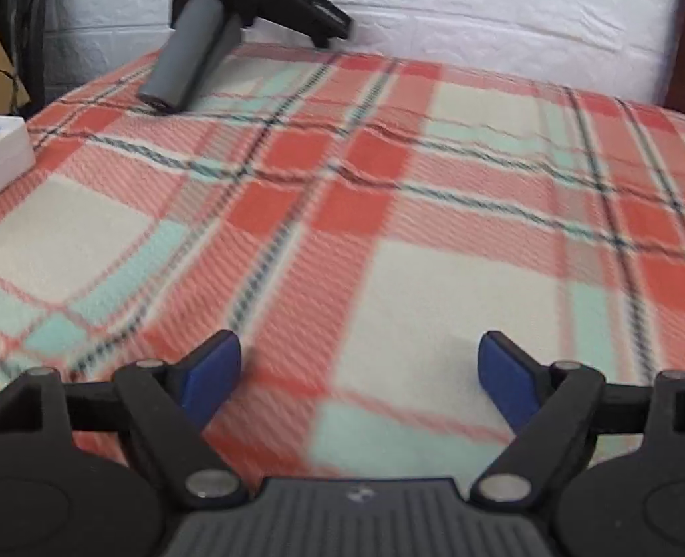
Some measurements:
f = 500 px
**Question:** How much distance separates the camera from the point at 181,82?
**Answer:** 0.298 m

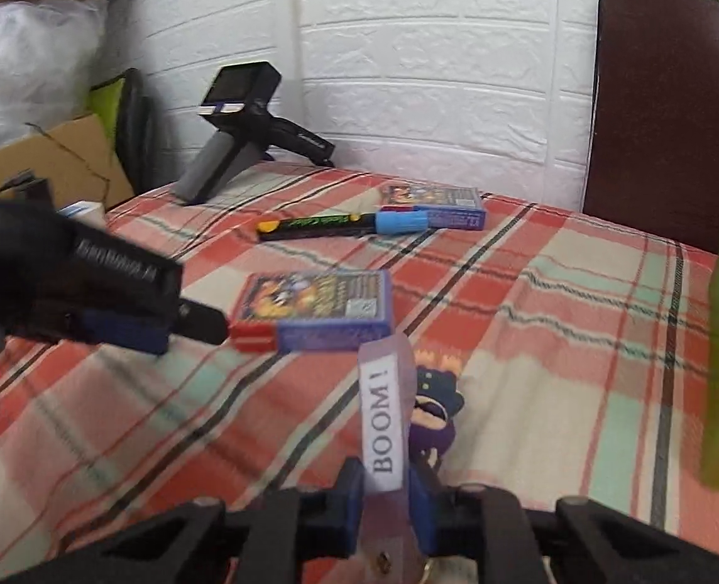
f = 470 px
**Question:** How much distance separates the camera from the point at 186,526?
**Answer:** 0.073 m

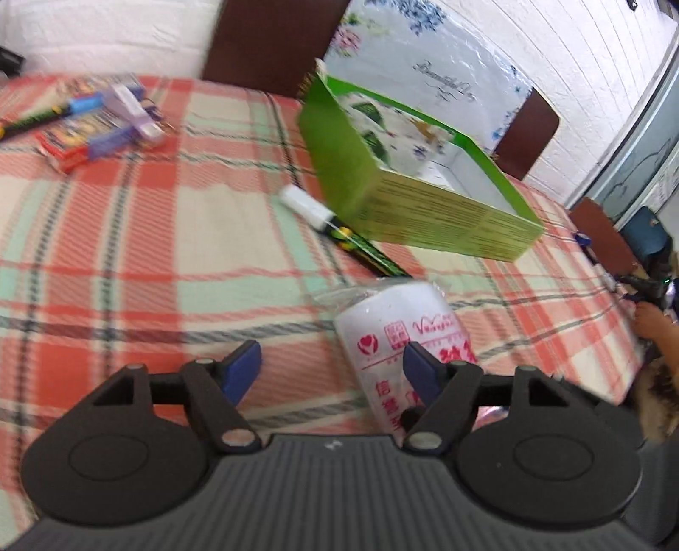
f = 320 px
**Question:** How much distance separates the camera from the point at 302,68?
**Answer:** 0.403 m

